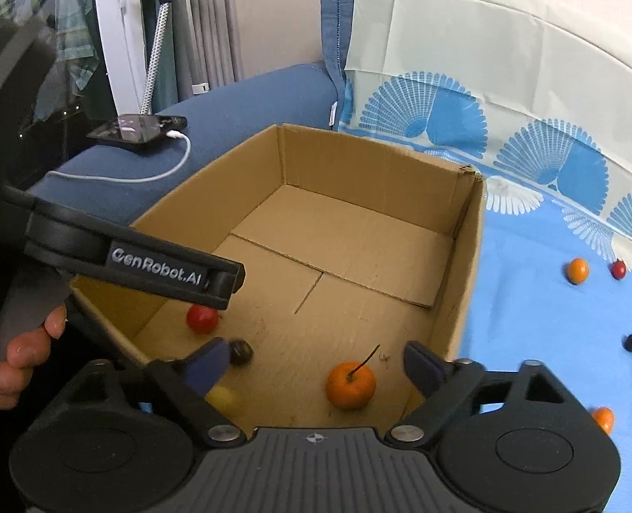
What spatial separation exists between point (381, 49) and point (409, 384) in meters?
0.607

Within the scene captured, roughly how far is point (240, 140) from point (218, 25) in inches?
27.31

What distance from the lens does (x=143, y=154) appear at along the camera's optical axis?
0.305m

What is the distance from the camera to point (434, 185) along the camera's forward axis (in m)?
0.346

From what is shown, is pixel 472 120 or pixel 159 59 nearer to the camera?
pixel 472 120

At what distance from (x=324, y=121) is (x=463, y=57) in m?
0.313

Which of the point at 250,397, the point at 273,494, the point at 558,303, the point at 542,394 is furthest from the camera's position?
the point at 558,303

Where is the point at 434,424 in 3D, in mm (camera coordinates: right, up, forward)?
(26, -37, 58)

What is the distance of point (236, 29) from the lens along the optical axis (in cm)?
81.0

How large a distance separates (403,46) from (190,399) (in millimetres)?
665

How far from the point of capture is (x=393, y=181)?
14.70 inches

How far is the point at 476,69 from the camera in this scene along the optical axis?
1.508 feet

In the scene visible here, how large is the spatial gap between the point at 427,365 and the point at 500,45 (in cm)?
61.9

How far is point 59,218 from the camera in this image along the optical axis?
0.074 meters

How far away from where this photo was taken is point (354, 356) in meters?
0.270

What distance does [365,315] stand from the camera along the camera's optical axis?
0.303 metres

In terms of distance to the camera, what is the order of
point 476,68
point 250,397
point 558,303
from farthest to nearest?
point 476,68, point 558,303, point 250,397

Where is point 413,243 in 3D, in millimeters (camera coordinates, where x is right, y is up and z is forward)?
(120, 17, 371)

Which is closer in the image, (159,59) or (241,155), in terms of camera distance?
(241,155)

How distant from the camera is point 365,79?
570 millimetres

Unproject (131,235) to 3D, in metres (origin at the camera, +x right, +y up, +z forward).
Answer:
(-0.066, 0.008, 0.098)

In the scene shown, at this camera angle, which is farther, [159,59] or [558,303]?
[159,59]
